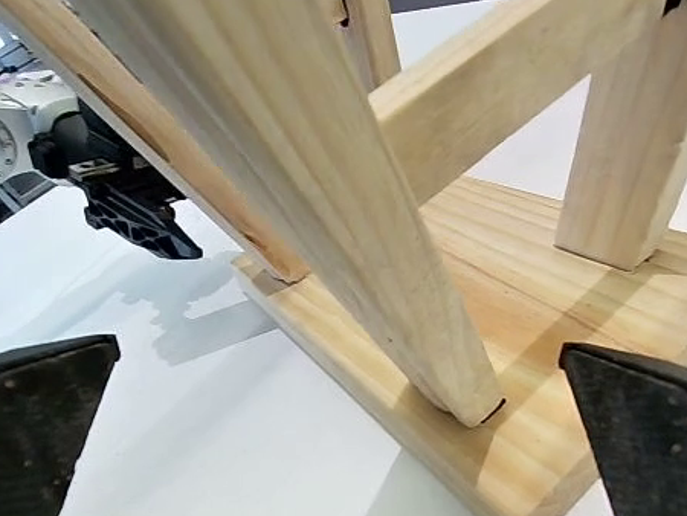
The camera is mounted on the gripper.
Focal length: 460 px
(1) Can you tell how far the surface at column 31, row 446 is from the camera? In centimeters, please. Return JSON.
Solution: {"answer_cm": 6.8}
(2) how about the surface at column 241, row 180, is it farther than 20 cm from the camera
Return JSON.
Solution: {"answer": false}
(3) Can you tell if the surface at column 431, row 164 is more than 4.9 cm away from the camera? Return JSON.
Solution: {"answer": true}
(4) What depth would a depth sensor at the camera report for the surface at column 603, row 437? In centimeters, please. Return JSON.
Solution: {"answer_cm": 8.1}
(5) For this image, determine the depth of the surface at column 142, row 219. In centimeters, please. Return JSON.
Solution: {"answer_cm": 29.8}
